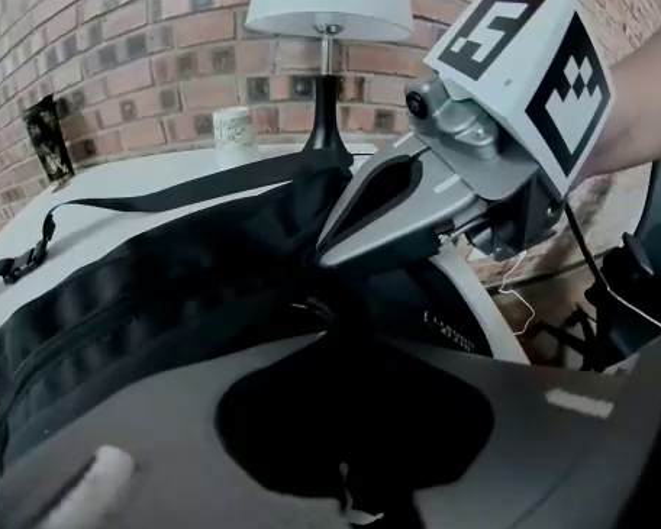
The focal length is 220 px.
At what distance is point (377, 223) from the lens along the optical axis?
11.8 cm

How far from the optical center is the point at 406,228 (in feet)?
0.338

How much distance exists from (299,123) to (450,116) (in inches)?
14.64

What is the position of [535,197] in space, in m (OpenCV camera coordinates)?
(0.090, -0.026, 0.071)

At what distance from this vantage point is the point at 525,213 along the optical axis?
79 millimetres

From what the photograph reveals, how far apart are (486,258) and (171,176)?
1.021 metres

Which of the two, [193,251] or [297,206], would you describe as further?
[297,206]

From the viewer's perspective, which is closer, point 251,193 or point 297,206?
point 297,206

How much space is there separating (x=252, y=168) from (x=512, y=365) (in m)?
0.307

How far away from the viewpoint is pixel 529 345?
92.6cm

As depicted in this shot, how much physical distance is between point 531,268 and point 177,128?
154.0 cm

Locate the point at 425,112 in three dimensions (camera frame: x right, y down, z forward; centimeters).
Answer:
(5.2, -8.2, 9.5)

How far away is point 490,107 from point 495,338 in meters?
0.154

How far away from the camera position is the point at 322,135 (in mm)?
290

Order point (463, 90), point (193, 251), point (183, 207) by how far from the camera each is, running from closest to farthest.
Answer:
point (463, 90)
point (193, 251)
point (183, 207)

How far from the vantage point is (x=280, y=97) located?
1.078 ft

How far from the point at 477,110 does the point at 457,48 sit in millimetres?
35

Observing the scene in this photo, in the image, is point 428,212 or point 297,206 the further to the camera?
point 297,206

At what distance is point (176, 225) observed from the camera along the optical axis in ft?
0.439

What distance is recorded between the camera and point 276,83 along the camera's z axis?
0.308 metres

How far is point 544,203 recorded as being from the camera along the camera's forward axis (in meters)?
0.074

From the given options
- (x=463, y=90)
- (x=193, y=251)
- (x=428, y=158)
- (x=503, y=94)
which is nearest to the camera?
(x=503, y=94)

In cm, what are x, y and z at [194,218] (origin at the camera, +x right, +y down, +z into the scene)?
(-9.8, -3.1, 14.2)
